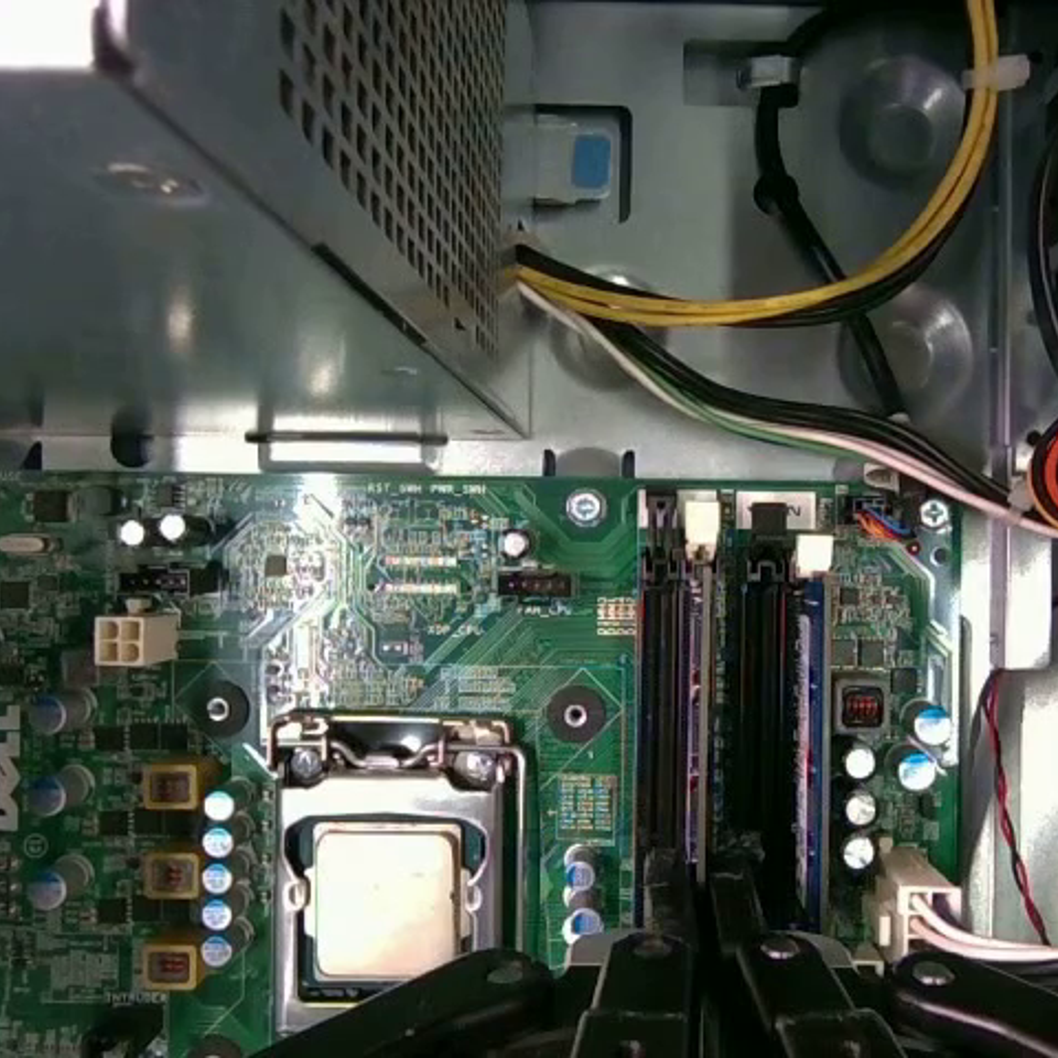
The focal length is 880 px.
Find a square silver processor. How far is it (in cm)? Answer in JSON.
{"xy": [384, 880], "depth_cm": 17.6}
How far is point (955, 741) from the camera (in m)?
0.18
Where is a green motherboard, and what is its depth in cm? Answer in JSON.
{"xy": [184, 660], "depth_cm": 18.2}
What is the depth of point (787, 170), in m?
0.19
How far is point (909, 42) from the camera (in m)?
0.19
